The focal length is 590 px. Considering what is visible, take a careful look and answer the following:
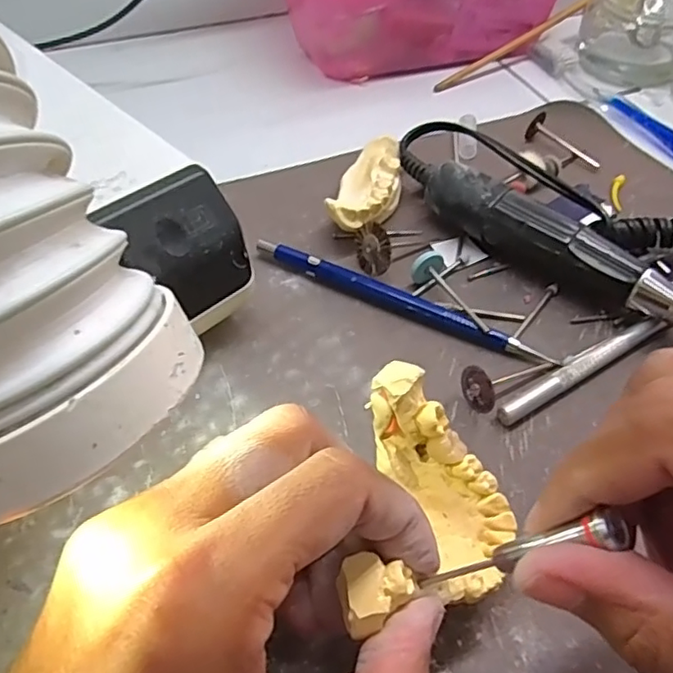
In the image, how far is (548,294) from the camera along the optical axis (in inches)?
10.48

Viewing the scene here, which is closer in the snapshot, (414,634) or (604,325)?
(414,634)

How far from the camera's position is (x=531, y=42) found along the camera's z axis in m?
0.419

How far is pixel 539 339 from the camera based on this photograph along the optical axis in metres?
0.252

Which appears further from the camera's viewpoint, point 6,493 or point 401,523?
point 401,523

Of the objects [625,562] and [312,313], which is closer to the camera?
[625,562]

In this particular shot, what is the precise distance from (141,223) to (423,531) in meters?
0.135

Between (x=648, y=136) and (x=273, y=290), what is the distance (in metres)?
0.253

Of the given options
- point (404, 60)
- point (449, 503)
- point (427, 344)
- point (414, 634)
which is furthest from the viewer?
point (404, 60)

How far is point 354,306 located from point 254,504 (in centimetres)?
15.2

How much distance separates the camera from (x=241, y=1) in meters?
0.430

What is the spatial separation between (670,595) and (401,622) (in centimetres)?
6.1

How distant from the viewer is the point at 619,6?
37.6 cm

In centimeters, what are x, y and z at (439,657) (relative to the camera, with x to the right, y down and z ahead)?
(3.1, 9.6, 17.5)

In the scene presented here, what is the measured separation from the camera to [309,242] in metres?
0.289

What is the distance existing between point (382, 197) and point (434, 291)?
0.052 meters

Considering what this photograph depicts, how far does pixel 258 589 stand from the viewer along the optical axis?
0.111 meters

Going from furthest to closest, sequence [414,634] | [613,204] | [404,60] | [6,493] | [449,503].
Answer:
[404,60] → [613,204] → [449,503] → [414,634] → [6,493]

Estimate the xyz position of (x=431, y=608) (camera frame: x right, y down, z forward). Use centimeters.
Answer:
(2.4, 6.8, 14.6)

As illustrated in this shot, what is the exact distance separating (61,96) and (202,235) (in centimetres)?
9.7

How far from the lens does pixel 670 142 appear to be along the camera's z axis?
34.2cm

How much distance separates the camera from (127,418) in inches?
4.19

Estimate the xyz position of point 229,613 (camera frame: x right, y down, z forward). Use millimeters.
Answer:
(-19, 50, 106)
